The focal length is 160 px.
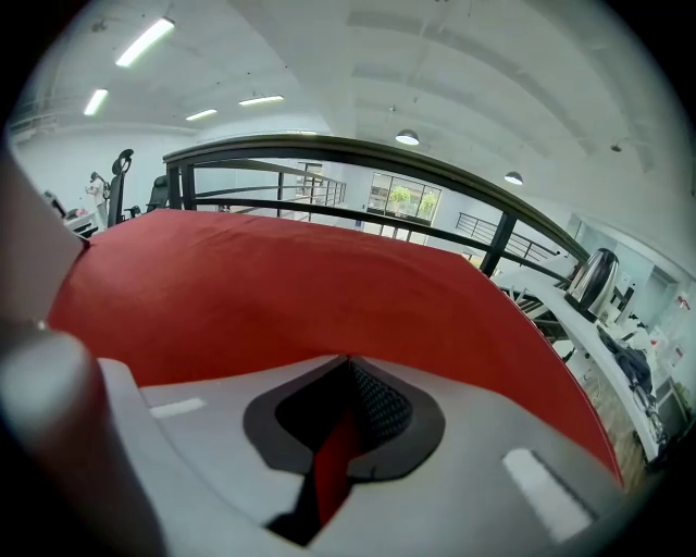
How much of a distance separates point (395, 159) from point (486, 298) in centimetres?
45.8

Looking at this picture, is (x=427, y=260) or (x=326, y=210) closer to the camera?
(x=427, y=260)

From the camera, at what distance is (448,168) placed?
434mm

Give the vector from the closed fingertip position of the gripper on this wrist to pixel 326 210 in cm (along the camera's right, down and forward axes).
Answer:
(-7.6, -28.1, 45.5)

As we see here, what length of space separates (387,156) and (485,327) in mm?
513

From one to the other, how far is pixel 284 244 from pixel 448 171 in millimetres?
541

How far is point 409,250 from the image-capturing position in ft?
1.264

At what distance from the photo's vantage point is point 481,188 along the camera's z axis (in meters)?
0.443

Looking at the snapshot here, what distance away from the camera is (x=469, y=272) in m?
0.342

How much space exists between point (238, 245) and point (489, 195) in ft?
2.508

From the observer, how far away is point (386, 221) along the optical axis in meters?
0.567

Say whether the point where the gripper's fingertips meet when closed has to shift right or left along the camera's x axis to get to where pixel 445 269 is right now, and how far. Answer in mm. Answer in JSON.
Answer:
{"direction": "right", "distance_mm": 214}

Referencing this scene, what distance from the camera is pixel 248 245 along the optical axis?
0.921ft

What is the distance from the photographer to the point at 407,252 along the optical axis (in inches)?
14.44

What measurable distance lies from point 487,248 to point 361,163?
612 mm

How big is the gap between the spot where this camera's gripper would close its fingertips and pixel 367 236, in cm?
35.9

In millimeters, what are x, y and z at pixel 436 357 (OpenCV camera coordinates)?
(86, 82, 142)

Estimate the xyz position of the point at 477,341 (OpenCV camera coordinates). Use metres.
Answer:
(0.156, 0.081, 0.163)

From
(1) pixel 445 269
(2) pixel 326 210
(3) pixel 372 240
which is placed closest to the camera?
(1) pixel 445 269

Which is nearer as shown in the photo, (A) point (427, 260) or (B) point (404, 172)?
(A) point (427, 260)

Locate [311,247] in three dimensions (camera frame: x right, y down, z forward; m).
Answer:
(-0.074, -0.052, 0.312)

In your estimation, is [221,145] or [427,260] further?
[221,145]

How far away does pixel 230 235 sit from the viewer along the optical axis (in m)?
0.304

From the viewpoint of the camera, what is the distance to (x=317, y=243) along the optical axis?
0.334m

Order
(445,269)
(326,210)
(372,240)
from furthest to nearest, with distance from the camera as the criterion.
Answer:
1. (326,210)
2. (372,240)
3. (445,269)
